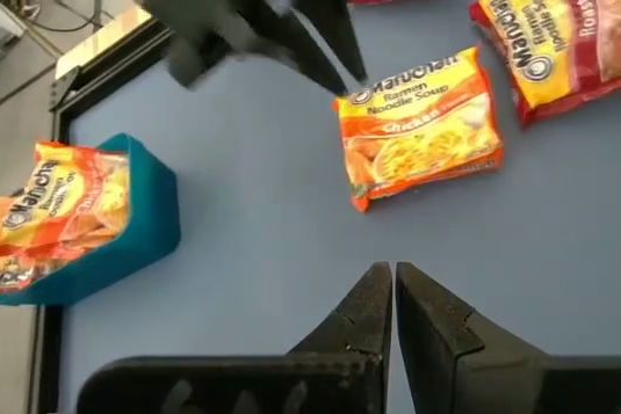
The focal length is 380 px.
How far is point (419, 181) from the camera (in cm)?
28.4
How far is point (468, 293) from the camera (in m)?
0.267
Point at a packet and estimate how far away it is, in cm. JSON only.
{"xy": [418, 125], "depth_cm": 29.4}
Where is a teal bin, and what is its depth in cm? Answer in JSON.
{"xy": [147, 241], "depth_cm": 35.1}
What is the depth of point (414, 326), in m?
0.081
